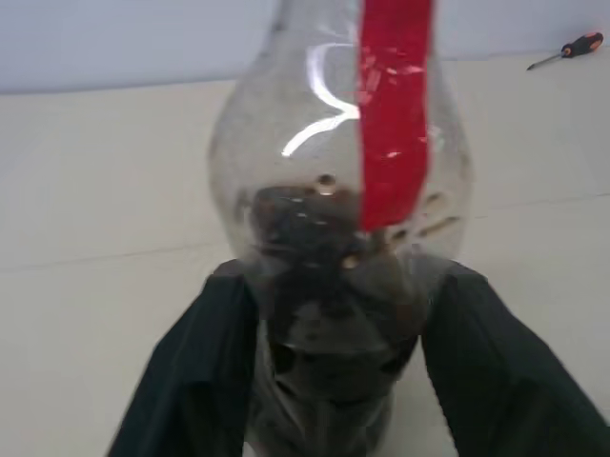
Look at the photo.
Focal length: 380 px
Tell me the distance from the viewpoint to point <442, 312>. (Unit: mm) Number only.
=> 74
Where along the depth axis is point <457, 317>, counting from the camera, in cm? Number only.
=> 7.1
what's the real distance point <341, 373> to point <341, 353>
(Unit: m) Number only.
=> 0.006
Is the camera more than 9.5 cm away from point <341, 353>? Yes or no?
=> No.
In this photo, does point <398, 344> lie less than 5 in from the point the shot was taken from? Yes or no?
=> Yes.
